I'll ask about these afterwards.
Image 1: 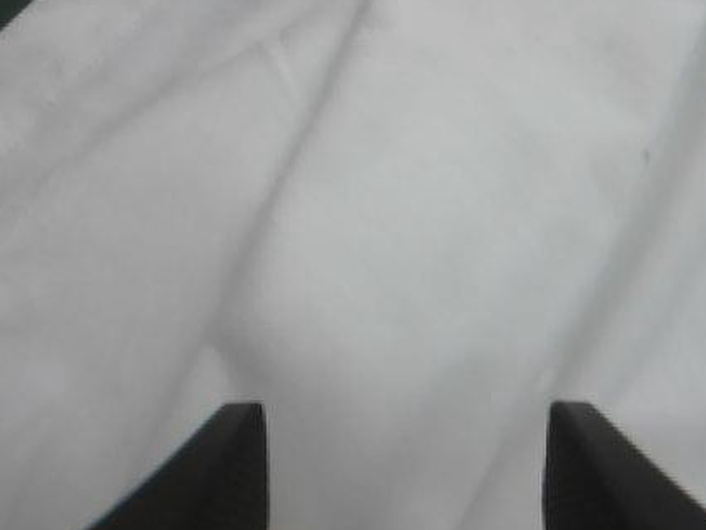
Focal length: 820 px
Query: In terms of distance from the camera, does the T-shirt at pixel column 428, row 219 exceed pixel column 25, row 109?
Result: No
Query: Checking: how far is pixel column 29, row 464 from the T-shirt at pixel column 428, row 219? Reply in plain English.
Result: The Euclidean distance from pixel column 29, row 464 to the T-shirt at pixel column 428, row 219 measures 9.5 cm.
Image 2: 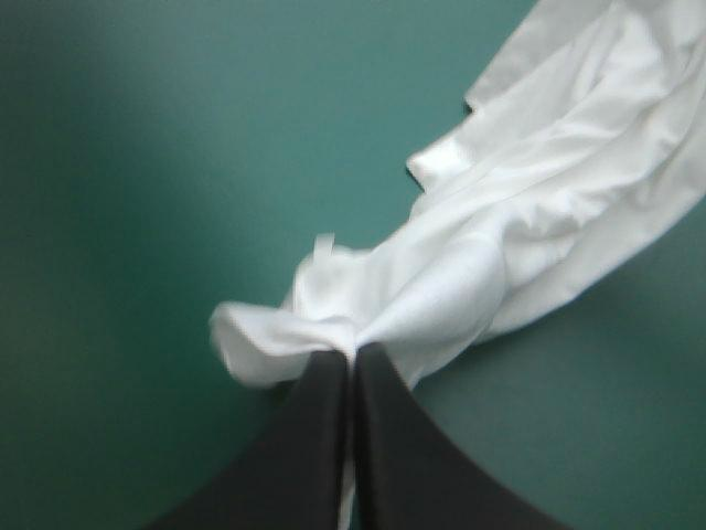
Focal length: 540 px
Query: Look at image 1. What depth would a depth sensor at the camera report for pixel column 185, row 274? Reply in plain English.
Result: Pixel column 185, row 274 has a depth from the camera of 18.2 cm.
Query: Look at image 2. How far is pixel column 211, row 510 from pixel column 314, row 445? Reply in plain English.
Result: The straight-line distance between pixel column 211, row 510 and pixel column 314, row 445 is 1.9 cm.
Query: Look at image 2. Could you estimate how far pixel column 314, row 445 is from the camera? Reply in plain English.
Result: Seen from the camera, pixel column 314, row 445 lies at a depth of 7.7 cm.
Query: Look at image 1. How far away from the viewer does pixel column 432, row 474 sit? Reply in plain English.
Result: Seen from the camera, pixel column 432, row 474 lies at a depth of 16.7 cm.
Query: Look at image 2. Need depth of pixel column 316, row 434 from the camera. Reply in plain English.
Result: The distance between the camera and pixel column 316, row 434 comes out to 8.0 cm.
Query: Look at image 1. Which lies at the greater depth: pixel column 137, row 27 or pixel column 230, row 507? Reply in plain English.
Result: Of pixel column 137, row 27 and pixel column 230, row 507, the camera is farther from pixel column 137, row 27.
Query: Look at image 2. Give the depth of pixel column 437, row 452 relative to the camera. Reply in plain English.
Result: Looking through the camera, pixel column 437, row 452 is about 7.6 cm away.
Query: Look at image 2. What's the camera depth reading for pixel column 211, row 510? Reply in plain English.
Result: Pixel column 211, row 510 sits 6.2 cm from the camera.
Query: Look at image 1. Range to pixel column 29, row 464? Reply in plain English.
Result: Looking through the camera, pixel column 29, row 464 is about 17.5 cm away.
